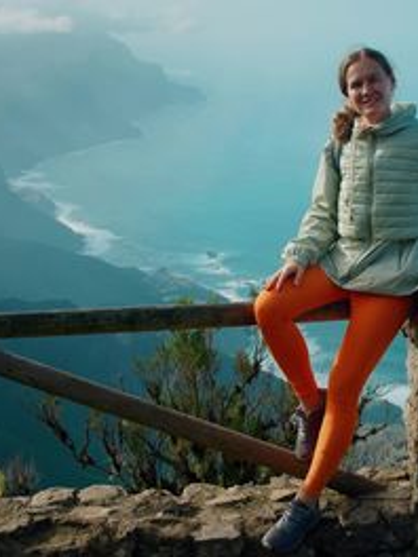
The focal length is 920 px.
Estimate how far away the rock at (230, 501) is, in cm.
396.3
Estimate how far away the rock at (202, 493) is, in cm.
407.4
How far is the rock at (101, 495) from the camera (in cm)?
405.7
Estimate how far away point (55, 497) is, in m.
3.982
